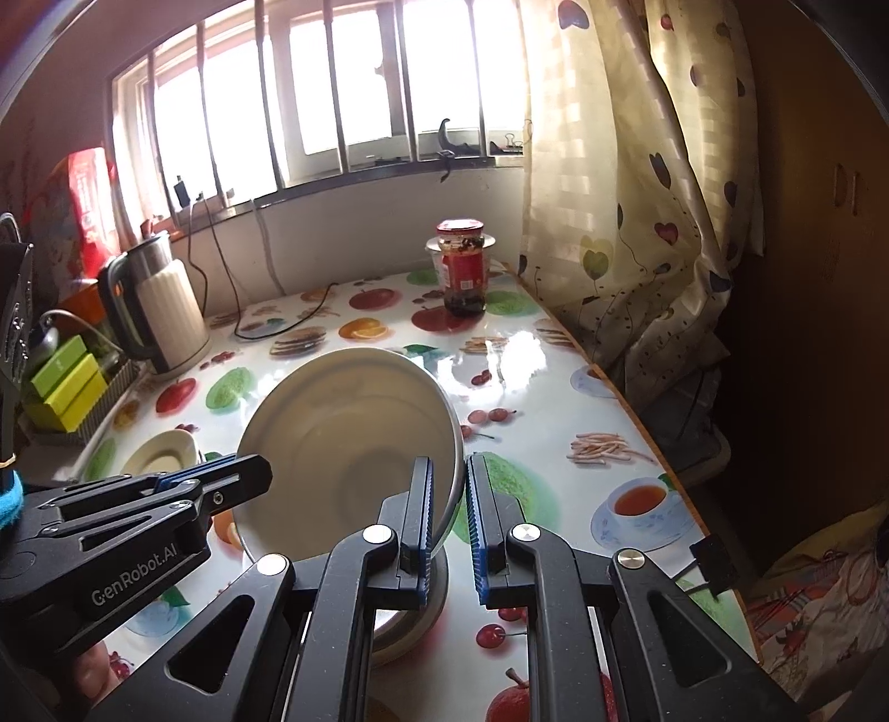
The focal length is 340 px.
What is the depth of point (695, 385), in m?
0.579
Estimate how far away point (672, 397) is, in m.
0.581
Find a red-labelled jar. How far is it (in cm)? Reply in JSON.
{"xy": [461, 236], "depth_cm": 43.4}
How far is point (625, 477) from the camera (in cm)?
25.7
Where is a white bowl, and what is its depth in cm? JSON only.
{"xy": [340, 432], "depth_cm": 16.2}
